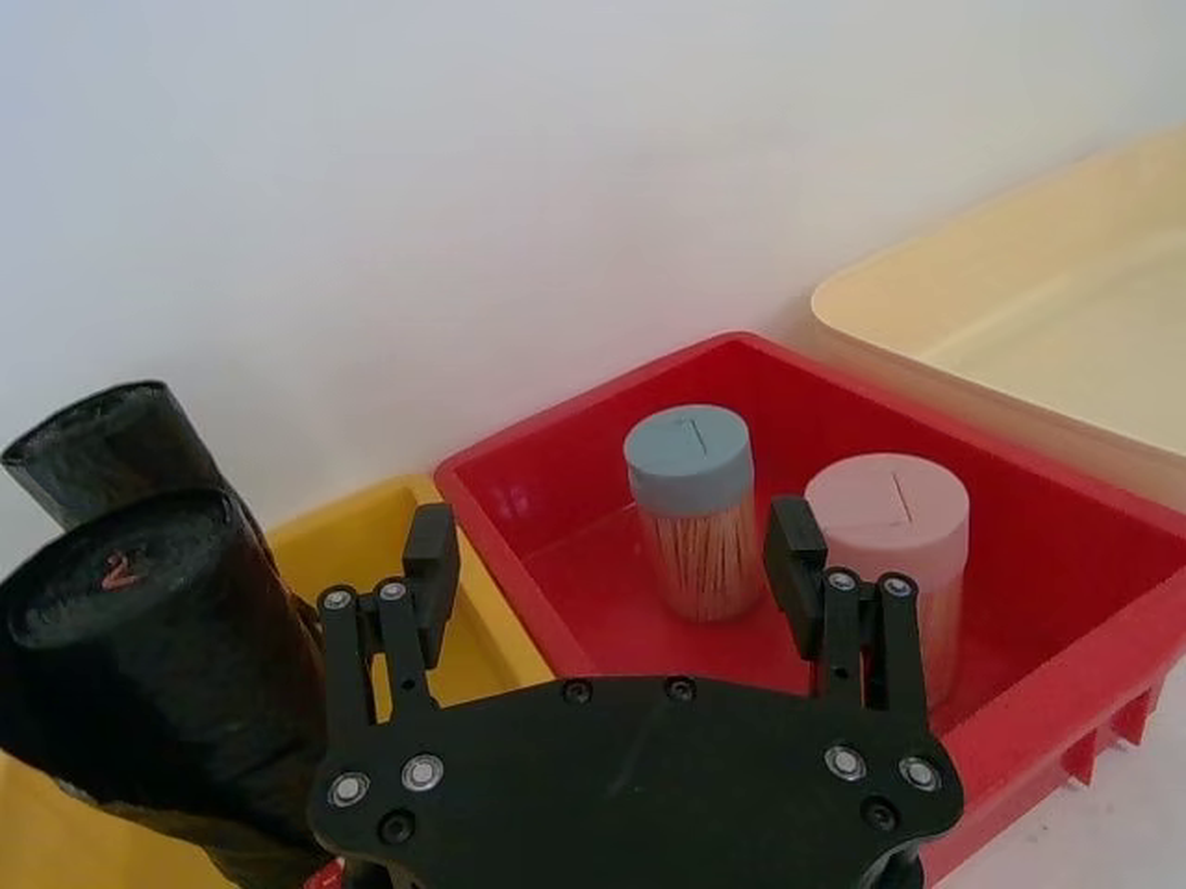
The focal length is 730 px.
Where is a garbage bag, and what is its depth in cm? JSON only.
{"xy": [164, 689], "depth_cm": 13.6}
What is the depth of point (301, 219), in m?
0.280
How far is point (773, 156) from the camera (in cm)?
38.8
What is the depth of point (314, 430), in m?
0.319
